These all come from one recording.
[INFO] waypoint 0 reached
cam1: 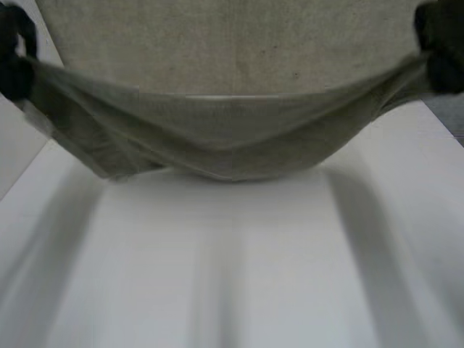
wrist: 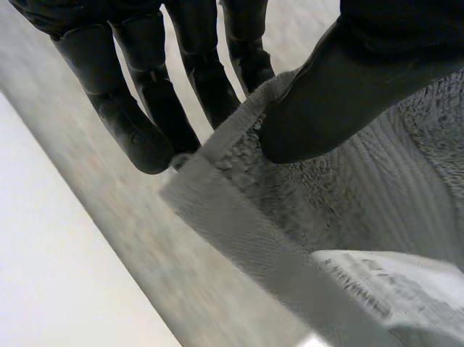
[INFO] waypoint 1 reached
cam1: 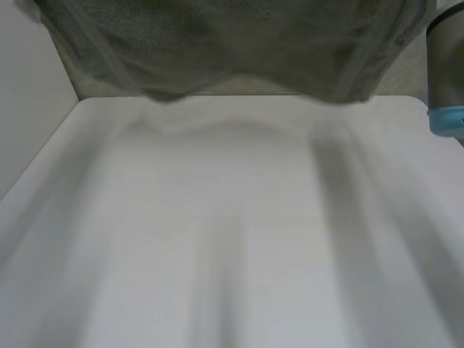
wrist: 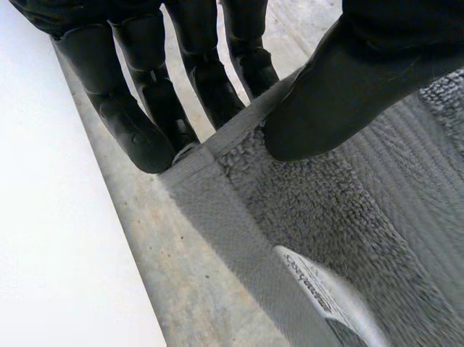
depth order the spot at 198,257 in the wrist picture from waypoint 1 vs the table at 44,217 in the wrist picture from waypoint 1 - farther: The spot at 198,257 in the wrist picture from waypoint 1.
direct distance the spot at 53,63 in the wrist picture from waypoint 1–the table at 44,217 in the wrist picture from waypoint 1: 0.497 m.
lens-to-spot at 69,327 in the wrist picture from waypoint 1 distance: 0.358 m.
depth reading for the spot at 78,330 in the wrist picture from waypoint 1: 0.368 m.
